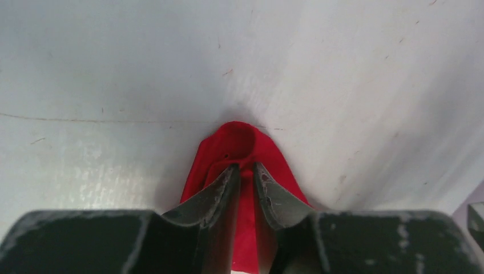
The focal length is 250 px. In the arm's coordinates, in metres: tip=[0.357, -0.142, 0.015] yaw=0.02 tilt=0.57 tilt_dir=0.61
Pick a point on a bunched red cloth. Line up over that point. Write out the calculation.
Bunched red cloth: at (238, 140)
Going straight down, the gripper lands at: (240, 167)
Gap right in the picture ≈ -0.001 m
Gap up in the picture ≈ 0.019 m
Picture right, in the arm's axes = (cos(yaw), sin(yaw)) = (cos(0.02), sin(0.02)) = (1.000, 0.020)
Picture up, in the arm's axes = (-sin(yaw), cos(yaw)) = (-0.020, 1.000)
Move = gap right · picture right + gap up · picture up = -0.001 · (1.000, 0.020) + 0.019 · (-0.020, 1.000) = (-0.001, 0.019) m
New position = tip + move = (0.357, -0.142) + (-0.001, 0.019) = (0.356, -0.123) m
Length of the move = √((-0.001)² + 0.019²) = 0.019 m
Lined up before moving (within 0.02 m)? 0.019 < 0.02, so yes
